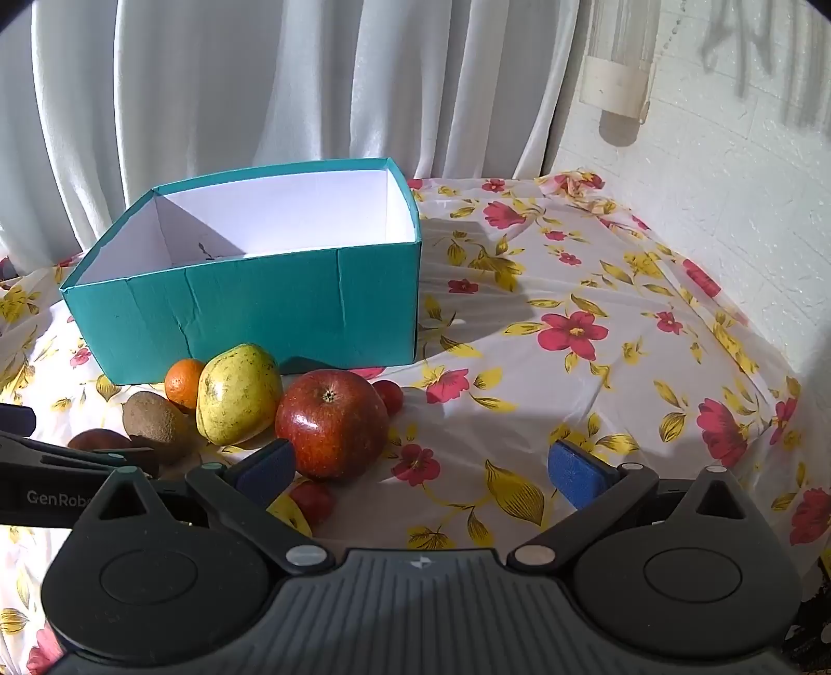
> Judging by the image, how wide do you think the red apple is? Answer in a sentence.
It measures about 7cm.
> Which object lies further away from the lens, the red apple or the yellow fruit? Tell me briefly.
the red apple
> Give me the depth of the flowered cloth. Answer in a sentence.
It's roughly 36cm from the lens.
